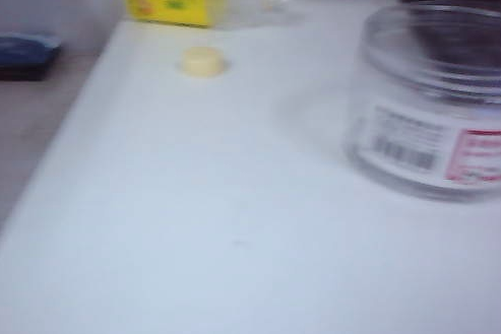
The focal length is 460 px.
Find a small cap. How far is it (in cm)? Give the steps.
Location: (201, 61)
Opposite edges: (182, 61), (224, 61)
Span in pixels = 224 − 182 = 42 px
Actual span ≈ 3.3 cm
Depth = focal length × actual span / span in pixels = 460 × 3.3 / 42 = 36.1 cm
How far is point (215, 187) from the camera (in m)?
0.254
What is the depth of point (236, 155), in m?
0.276
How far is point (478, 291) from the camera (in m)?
0.192
